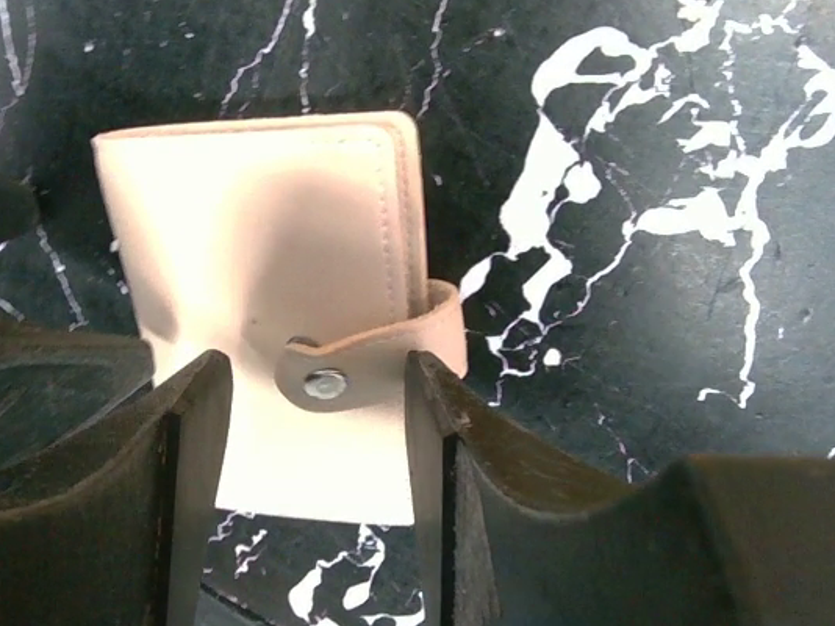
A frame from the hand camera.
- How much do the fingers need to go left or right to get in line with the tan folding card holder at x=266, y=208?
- About 0.010 m to the left.
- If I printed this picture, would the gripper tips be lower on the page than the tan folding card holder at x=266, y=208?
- Yes.
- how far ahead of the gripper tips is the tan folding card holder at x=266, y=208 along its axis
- Something like 0.026 m.
